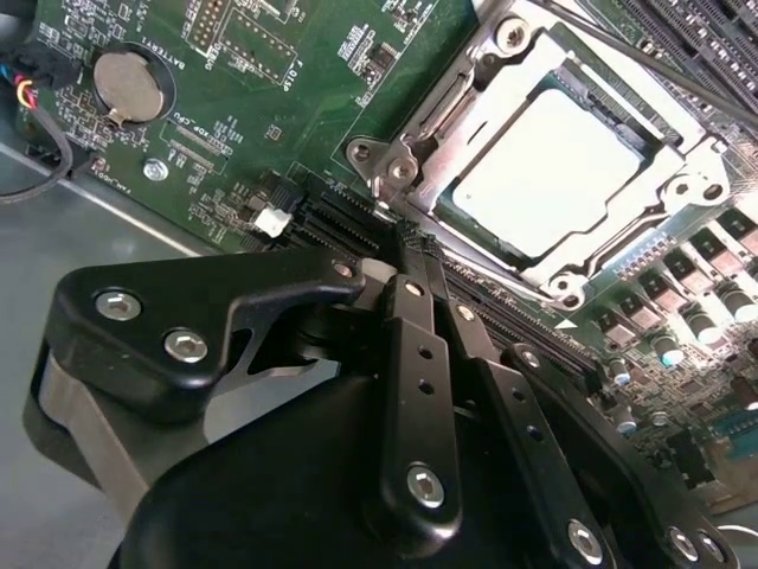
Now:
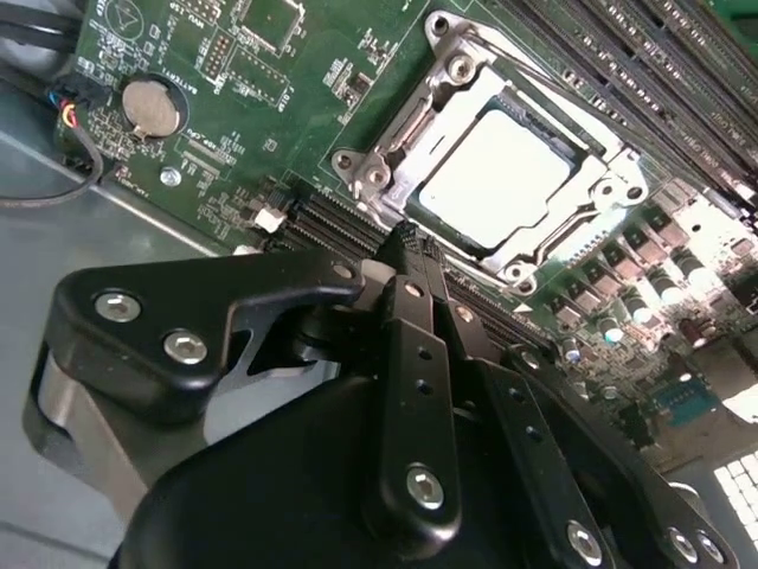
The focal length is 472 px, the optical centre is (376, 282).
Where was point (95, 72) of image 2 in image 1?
[61, 42]
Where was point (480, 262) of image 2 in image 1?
[521, 273]
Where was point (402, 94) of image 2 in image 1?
[435, 69]
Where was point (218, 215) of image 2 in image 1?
[212, 215]
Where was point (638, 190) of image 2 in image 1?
[718, 188]
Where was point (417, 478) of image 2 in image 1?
on the gripper
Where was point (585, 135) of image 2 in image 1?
[659, 121]
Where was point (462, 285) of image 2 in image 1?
[497, 297]
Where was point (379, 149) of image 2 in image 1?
[405, 138]
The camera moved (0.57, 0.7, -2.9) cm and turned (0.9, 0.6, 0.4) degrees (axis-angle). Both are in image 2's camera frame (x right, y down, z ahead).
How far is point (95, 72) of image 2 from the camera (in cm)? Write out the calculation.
Match in image 1: (61, 42)
Lens distortion: small
With the camera's turn undone = (61, 42) rotated by (-0.9, -0.6, -0.4) degrees = (55, 52)
Disparity in x = 55 - 95 = -40 px
Pixels from centre = 55 - 376 = -321 px
Depth = (focal length * move right - pixels from centre * move ahead) / disparity = (472 * 0.57 - (-321) * (-2.9)) / (-40) = (269.04 - 930.9) / (-40) = -661.86 / (-40) = 16.5 cm
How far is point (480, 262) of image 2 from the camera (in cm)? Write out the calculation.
Match in image 1: (521, 273)
Lens distortion: small
With the camera's turn undone = (521, 273) rotated by (-0.9, -0.6, -0.4) degrees = (516, 279)
Disparity in x = 516 - 480 = 36 px
Pixels from centre = 516 - 376 = 140 px
Depth = (focal length * move right - pixels from centre * move ahead) / disparity = (472 * 0.57 - 140 * (-2.9)) / 36 = (269.04 - (-406)) / 36 = 675.04 / 36 = 18.8 cm
